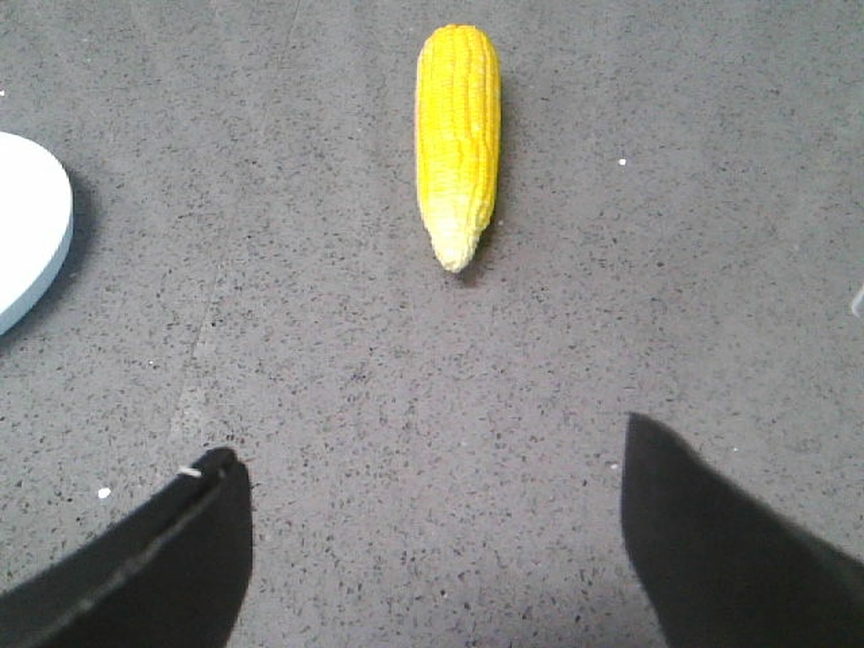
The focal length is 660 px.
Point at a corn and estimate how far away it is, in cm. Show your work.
Pixel: (456, 120)
Edge pixels: (416, 148), (498, 148)
Apparent span = 498 − 416 = 82 px
True span ≈ 4.5 cm
Depth = focal length × true span / apparent span = 660 × 4.5 / 82 = 36.2 cm
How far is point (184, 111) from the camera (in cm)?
44.6
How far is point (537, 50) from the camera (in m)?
0.474
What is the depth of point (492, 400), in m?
0.308
